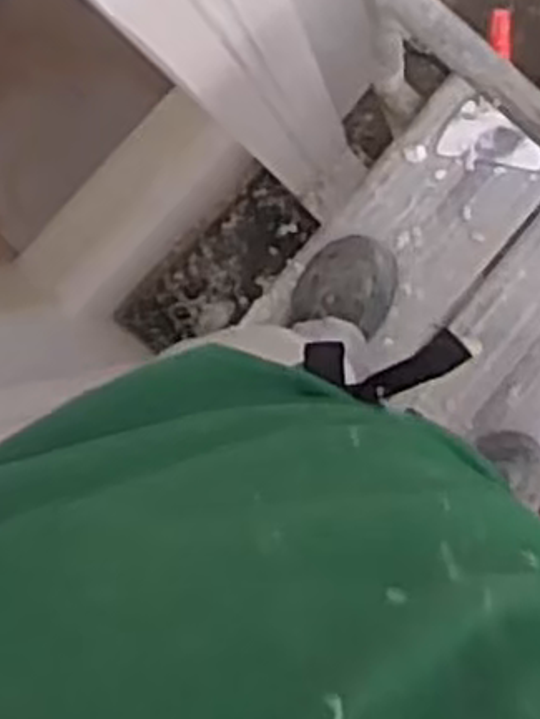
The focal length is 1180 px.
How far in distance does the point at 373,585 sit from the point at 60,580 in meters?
0.112

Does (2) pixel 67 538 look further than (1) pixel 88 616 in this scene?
Yes

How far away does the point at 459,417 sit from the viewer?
1600 mm

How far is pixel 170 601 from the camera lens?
11.54 inches

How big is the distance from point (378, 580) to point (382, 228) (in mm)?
1257

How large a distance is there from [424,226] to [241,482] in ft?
4.060

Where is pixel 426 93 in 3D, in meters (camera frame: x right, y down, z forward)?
(0.225, -0.381, 1.648)

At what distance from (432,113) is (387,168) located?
9.7cm

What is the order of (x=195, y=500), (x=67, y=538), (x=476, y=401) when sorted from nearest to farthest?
1. (x=67, y=538)
2. (x=195, y=500)
3. (x=476, y=401)

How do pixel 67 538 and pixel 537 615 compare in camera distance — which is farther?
pixel 537 615

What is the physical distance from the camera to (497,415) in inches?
62.12

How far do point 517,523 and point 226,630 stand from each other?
24.6cm

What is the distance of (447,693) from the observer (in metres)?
0.344

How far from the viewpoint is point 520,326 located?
1590 mm

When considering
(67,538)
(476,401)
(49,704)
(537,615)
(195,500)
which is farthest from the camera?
(476,401)

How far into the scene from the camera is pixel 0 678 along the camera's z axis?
0.842ft

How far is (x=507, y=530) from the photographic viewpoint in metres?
0.493

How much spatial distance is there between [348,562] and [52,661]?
0.126 metres

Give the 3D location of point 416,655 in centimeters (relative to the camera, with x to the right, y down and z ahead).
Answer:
(4.2, 8.2, 34.4)

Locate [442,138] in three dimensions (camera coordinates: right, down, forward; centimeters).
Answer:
(23.6, -30.1, 157.2)

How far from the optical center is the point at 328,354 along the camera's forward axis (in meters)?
0.682

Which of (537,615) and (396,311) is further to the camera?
(396,311)

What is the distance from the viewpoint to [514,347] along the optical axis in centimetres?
158.6
